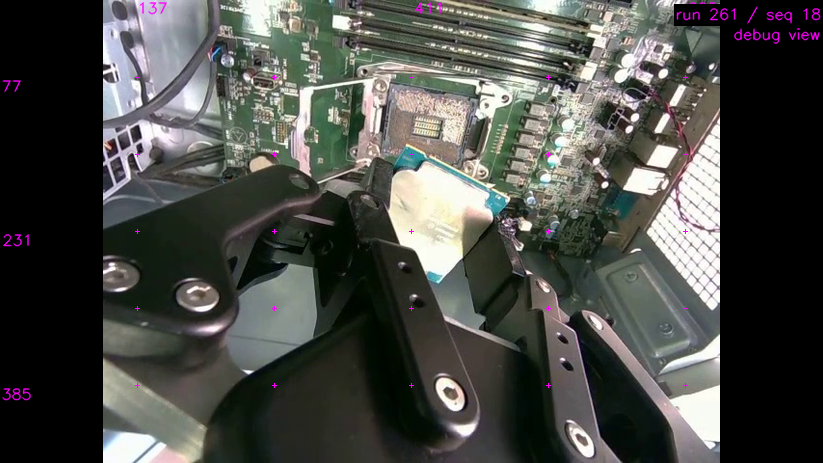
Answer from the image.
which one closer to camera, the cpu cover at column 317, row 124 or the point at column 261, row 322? point at column 261, row 322
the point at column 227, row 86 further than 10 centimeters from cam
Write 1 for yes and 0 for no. 1
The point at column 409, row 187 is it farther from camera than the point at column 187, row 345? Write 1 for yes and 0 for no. 1
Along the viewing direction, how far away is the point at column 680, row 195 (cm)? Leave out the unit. 24.0
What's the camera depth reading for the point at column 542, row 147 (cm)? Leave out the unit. 27.2
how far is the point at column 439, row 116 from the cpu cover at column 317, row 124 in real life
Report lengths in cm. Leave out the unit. 8.5
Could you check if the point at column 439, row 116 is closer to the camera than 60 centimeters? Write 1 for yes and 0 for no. 1
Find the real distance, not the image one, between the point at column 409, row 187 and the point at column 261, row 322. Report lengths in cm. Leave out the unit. 13.1
